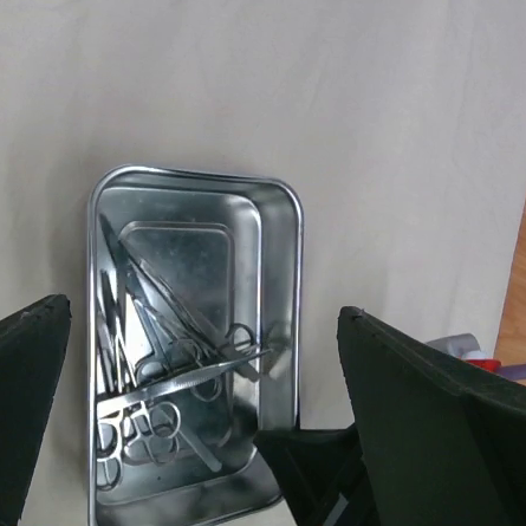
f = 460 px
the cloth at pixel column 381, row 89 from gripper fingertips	36.7 cm
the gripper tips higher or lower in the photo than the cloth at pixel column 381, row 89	lower
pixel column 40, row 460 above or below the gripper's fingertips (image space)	below
